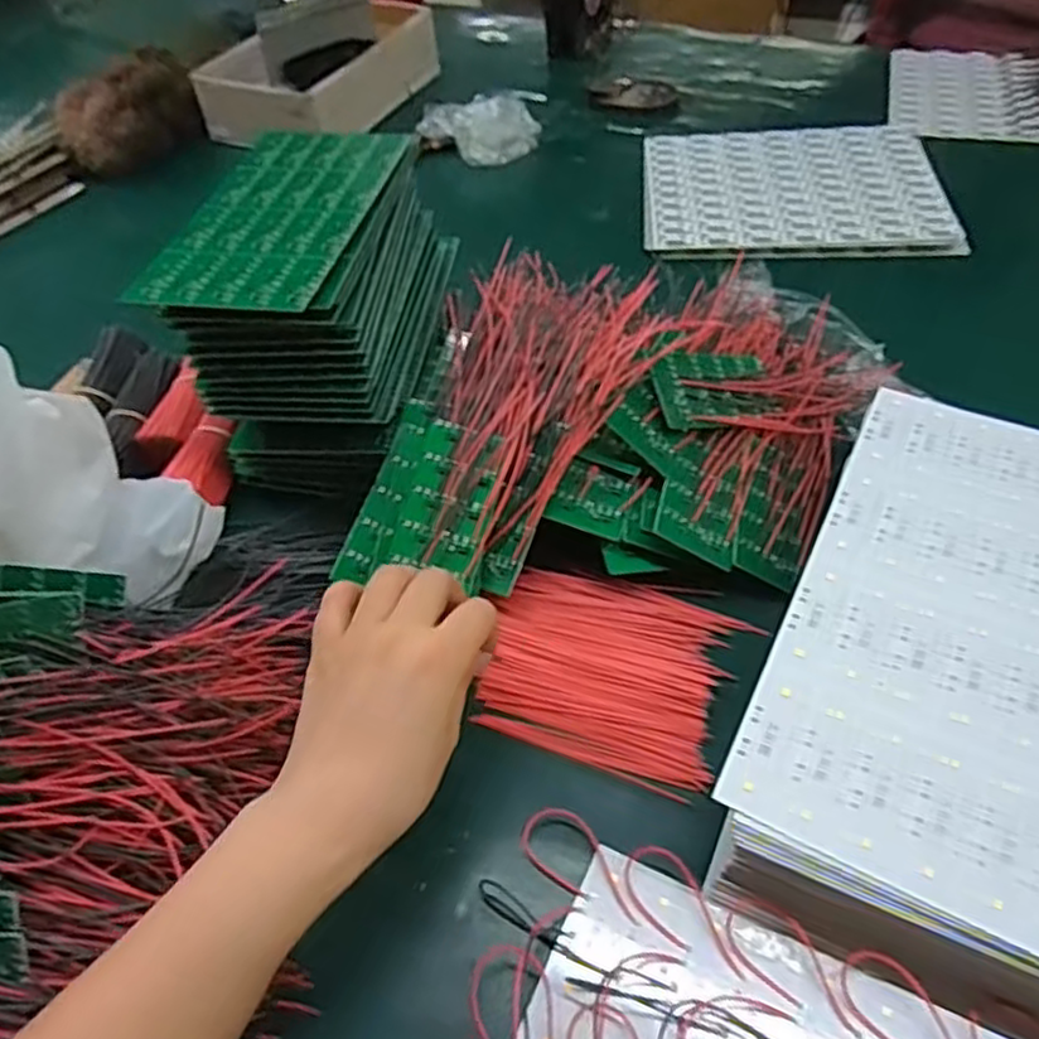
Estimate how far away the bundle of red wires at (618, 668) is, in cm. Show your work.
Edges: (498, 602), (725, 675)
Actual size ~ 12.6 cm
Size in pixels = sqrt((725 - 498)**2 + (675 - 602)**2) = 238 px
Focal length ~ 820 px
Distance from the camera = focal length * actual size / size in pixels = 820 * 12.6 / 238 = 43.4 cm
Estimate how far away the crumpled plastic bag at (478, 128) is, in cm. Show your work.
Edges: (423, 145), (538, 122)
Actual size ~ 11.8 cm
Size in pixels = sqrt((538 - 423)**2 + (145 - 122)**2) = 117 px
Distance from the camera = focal length * actual size / size in pixels = 820 * 11.8 / 117 = 82.7 cm
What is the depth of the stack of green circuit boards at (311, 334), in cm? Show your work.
Edges: (289, 132), (289, 491)
Actual size ~ 22.7 cm
Size in pixels = 491 - 132 = 359 px
Distance from the camera = focal length * actual size / size in pixels = 820 * 22.7 / 359 = 51.8 cm
